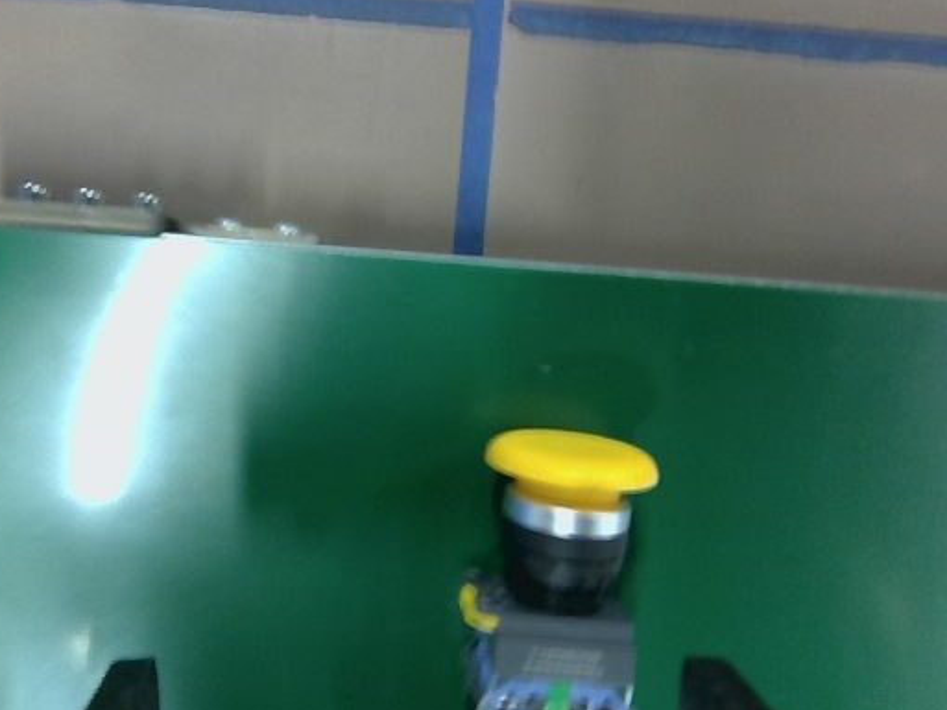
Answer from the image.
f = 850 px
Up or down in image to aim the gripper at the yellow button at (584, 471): Up
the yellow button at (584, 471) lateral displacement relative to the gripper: Right by 1.7 inches
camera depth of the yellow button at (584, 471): 8.5 inches
